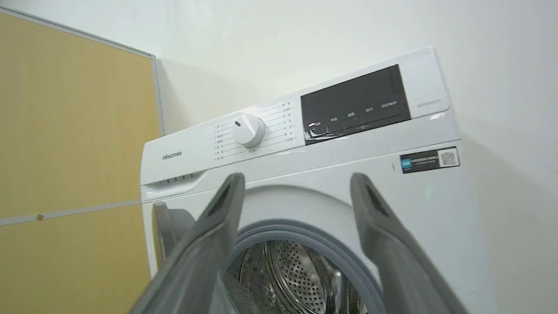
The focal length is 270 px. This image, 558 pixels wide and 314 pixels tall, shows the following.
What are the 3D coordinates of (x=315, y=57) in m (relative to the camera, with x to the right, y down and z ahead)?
(0.122, -0.334, 0.907)

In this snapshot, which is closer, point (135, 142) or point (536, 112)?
point (536, 112)

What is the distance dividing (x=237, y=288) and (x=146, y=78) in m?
1.079

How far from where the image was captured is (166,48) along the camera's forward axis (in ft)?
4.133

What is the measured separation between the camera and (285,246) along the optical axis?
0.458 m

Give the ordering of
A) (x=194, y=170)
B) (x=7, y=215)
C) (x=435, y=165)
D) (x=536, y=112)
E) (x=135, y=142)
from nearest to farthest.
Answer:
(x=435, y=165)
(x=194, y=170)
(x=536, y=112)
(x=7, y=215)
(x=135, y=142)

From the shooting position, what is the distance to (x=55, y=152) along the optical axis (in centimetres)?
89.6

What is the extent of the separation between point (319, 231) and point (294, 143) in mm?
144

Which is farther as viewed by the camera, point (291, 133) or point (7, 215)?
point (7, 215)

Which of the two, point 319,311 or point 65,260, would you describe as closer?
point 319,311

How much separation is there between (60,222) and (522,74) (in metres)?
1.423

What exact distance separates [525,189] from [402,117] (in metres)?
0.591

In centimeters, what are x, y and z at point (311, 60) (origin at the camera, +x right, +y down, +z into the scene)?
(11.0, -32.7, 91.5)

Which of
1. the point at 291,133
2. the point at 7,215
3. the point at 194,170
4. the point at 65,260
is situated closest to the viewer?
the point at 291,133

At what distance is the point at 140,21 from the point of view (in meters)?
1.350

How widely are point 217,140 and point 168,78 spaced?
0.915 metres

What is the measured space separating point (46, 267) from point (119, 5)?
1.290 metres

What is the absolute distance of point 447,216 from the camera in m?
0.314

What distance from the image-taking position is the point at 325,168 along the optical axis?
0.391m

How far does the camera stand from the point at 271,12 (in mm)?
987

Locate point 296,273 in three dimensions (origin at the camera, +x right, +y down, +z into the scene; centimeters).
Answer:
(3.0, 20.6, 46.3)

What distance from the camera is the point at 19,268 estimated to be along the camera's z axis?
776 millimetres

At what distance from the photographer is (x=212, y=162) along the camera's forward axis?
495mm
